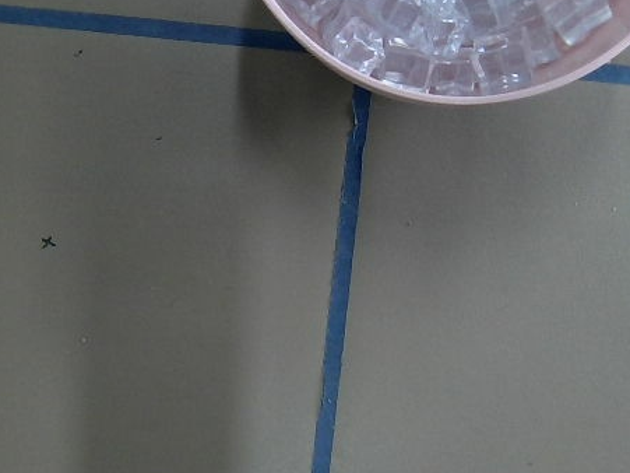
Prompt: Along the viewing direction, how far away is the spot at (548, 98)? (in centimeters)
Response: 36 cm

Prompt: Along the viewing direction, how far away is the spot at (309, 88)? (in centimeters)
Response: 36 cm

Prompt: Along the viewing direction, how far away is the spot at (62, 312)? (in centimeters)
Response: 36 cm

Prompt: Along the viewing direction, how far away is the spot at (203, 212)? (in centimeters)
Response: 36 cm

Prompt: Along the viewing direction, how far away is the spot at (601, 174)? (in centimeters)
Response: 36 cm

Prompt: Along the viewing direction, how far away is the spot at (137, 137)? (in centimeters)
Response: 36 cm

